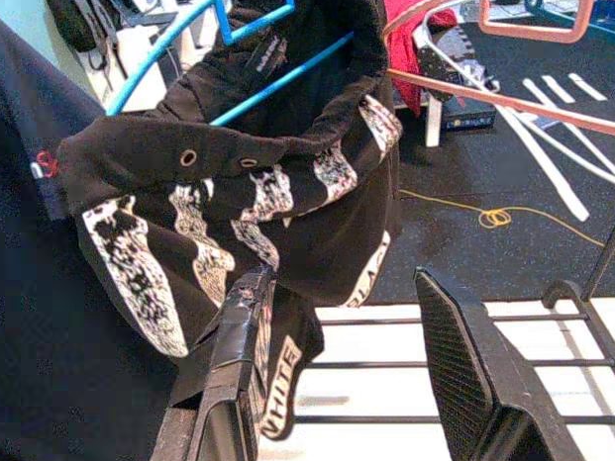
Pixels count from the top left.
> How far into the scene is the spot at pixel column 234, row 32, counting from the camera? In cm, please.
25.7
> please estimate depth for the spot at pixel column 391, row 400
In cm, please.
83.3
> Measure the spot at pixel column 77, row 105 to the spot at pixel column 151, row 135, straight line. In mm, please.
124
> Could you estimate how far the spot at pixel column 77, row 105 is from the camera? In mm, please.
291
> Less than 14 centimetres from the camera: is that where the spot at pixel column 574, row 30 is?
No
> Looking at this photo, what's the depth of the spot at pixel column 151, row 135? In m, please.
0.212
